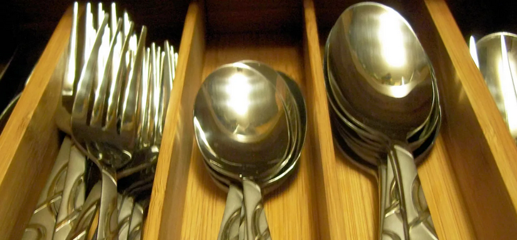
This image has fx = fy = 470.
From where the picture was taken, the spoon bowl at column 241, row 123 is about 7.7 inches away.
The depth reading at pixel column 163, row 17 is 9.2 inches.
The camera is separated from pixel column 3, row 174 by 6.4 inches.
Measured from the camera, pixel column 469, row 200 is 6.9 inches away.
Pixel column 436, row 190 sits 7.2 inches from the camera.
